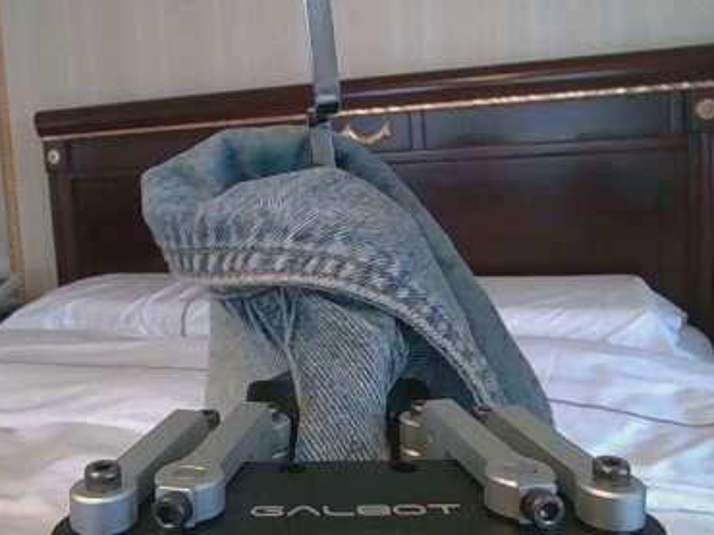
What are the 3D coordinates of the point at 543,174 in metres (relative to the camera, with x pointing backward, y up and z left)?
(-1.942, 0.234, -0.458)

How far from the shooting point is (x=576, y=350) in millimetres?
1242

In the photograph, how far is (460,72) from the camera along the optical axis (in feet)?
6.331

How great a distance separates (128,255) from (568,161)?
51.68 inches

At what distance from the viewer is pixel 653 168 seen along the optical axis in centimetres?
186.3

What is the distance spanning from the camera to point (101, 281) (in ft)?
7.105

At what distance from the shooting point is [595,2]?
6.155 feet

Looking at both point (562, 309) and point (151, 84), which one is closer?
point (562, 309)

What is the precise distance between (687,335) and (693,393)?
25.08 inches

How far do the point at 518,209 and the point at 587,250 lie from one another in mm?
194

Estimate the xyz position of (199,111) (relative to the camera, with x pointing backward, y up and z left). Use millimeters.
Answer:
(-2135, 450, 457)

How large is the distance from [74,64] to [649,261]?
69.47 inches

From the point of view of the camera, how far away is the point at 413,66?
2.021 meters

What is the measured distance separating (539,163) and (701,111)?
1.235ft

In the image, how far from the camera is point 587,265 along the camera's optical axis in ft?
6.385

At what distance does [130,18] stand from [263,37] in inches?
17.74

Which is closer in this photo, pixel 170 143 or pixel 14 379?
pixel 14 379

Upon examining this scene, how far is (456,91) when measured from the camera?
76.54 inches

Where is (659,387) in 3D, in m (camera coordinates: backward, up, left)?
(-1.142, -0.169, -0.427)

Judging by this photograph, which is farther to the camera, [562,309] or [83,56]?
[83,56]

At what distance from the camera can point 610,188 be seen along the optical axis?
190.0 centimetres
